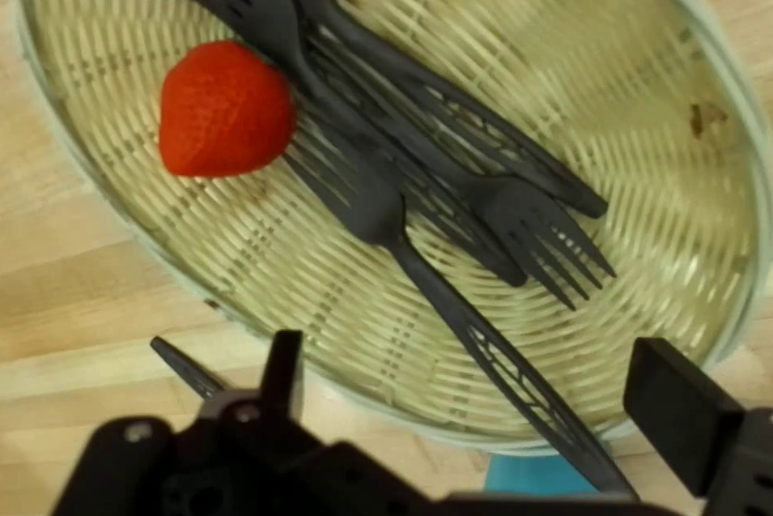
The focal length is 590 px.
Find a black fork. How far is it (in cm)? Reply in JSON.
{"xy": [443, 295], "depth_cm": 20.8}
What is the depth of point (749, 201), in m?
0.172
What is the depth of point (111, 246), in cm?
28.4
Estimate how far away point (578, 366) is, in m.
0.210
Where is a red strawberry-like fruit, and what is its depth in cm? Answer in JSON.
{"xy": [226, 109], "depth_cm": 18.9}
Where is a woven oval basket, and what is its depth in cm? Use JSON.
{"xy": [649, 147], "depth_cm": 19.4}
